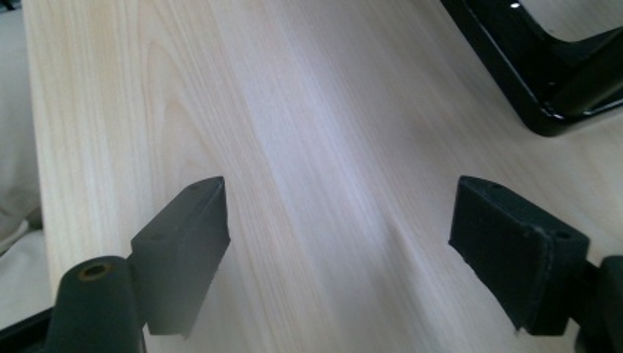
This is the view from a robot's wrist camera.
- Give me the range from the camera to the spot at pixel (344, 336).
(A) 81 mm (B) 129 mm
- (B) 129 mm
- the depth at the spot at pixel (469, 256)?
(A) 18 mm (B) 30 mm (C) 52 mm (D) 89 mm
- (D) 89 mm
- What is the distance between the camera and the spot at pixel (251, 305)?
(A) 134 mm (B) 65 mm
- (A) 134 mm
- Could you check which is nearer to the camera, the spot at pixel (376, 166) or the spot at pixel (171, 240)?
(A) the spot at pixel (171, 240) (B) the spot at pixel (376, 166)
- (A) the spot at pixel (171, 240)
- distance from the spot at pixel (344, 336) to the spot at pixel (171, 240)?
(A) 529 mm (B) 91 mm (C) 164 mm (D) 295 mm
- (B) 91 mm
